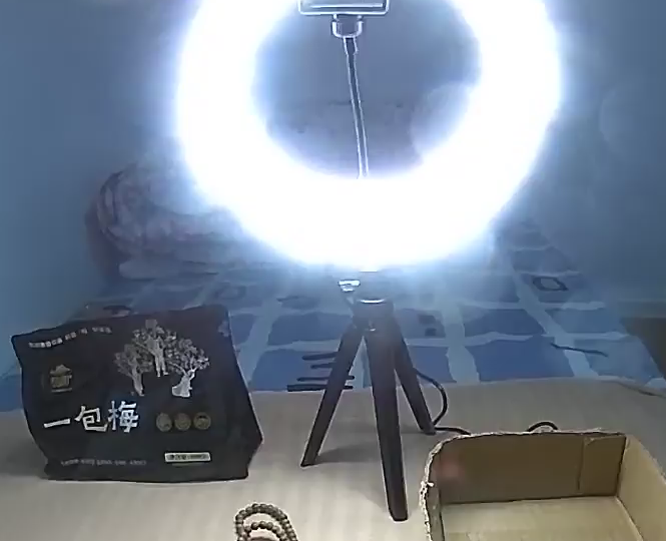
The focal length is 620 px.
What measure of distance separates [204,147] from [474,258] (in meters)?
0.89

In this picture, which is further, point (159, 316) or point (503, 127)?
point (159, 316)

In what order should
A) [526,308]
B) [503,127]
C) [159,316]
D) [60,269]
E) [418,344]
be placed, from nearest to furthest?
[503,127] → [159,316] → [418,344] → [526,308] → [60,269]

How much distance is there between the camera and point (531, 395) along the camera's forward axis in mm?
658

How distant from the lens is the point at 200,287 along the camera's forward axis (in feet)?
3.98

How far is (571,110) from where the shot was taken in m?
1.65

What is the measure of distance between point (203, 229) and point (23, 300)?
1.322ft

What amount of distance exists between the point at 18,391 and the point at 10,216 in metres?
0.33

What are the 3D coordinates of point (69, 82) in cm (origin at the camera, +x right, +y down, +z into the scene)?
(-55.7, -42.5, 118.7)

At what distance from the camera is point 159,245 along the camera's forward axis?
1.28 metres

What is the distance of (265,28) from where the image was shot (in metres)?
0.45

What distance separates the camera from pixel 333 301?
105.6 cm

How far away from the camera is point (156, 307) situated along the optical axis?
1.12 m

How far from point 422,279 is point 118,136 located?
2.693 feet

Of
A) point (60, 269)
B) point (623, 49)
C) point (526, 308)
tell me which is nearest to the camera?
point (526, 308)

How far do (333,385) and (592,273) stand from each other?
145.0 cm

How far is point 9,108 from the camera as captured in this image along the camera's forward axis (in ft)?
3.23

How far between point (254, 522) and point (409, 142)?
0.32 meters

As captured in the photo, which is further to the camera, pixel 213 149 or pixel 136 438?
pixel 136 438

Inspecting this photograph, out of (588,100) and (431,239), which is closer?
(431,239)

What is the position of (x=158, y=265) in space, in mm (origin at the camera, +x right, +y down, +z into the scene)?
(-375, -24, 1303)

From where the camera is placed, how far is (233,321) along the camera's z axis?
39.19 inches

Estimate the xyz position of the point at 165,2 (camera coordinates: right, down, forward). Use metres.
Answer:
(-0.465, -0.746, 1.527)
